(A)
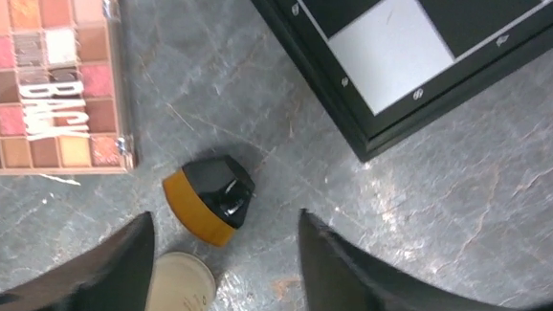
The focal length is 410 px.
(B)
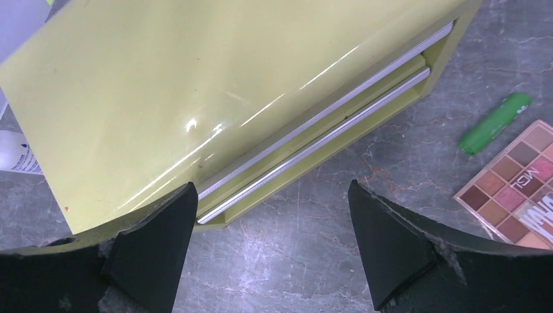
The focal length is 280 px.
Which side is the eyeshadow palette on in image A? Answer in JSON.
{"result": "left"}
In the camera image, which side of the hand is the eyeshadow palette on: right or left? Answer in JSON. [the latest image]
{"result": "right"}
